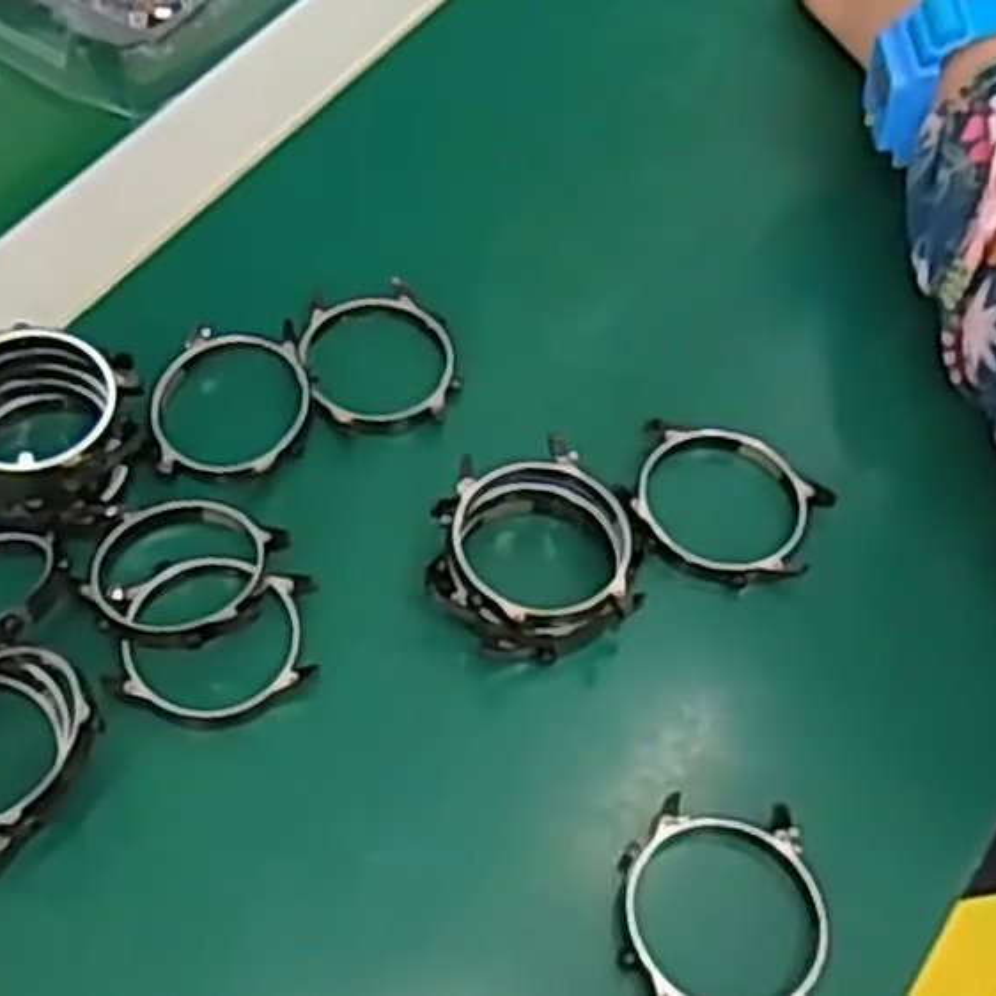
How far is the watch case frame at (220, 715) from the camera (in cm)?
33.0
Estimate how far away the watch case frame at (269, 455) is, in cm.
36.9
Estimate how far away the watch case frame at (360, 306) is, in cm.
38.1
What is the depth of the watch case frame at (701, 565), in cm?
35.5
